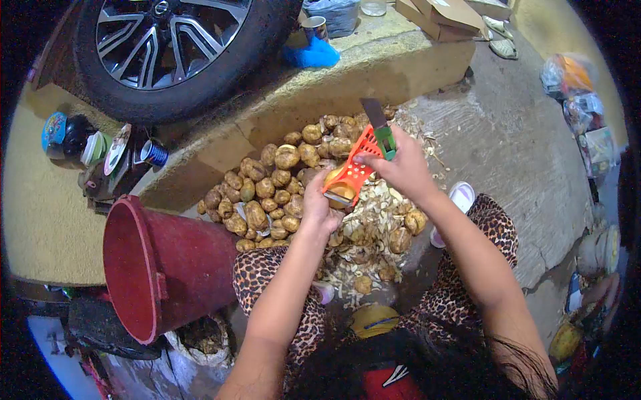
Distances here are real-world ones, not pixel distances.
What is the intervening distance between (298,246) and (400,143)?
0.20 metres

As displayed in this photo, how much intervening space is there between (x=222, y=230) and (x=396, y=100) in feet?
2.83

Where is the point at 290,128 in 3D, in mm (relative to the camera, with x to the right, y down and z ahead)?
(-101, -250, 696)

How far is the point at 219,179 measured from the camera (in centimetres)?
80.0

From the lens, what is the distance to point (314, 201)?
0.31m

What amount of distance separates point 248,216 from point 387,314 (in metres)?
0.59

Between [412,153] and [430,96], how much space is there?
74.6 centimetres

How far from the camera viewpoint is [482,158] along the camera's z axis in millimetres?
633

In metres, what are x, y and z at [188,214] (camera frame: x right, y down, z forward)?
(-0.651, 0.078, 0.876)

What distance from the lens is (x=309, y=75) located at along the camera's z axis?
53.1cm

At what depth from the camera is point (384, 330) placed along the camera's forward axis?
38.7 cm

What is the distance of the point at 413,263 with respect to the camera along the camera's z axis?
27.43 inches

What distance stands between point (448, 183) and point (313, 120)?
564 mm

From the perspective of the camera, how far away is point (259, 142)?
0.74 metres

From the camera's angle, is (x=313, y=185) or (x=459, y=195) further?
(x=459, y=195)

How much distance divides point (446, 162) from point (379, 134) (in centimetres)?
63.8

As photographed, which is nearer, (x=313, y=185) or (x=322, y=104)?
(x=313, y=185)

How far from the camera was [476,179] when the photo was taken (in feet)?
2.10

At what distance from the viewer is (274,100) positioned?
55.6cm

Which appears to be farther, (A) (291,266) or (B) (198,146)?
(B) (198,146)

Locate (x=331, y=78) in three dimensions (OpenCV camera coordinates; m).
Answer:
(0.037, -0.361, 0.540)
